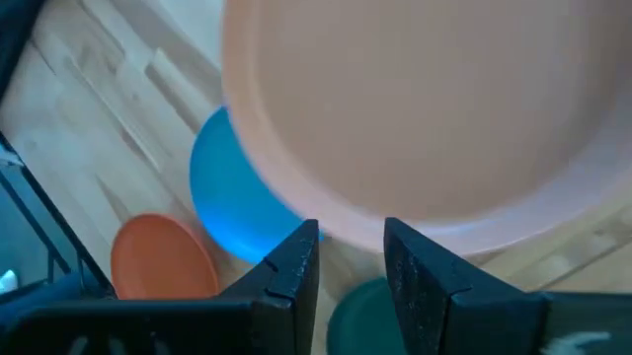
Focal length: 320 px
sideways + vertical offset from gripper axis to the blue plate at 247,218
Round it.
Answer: Go 0.11 metres to the left and 0.14 metres down.
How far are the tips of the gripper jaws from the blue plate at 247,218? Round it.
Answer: The blue plate at 247,218 is 0.32 metres away.
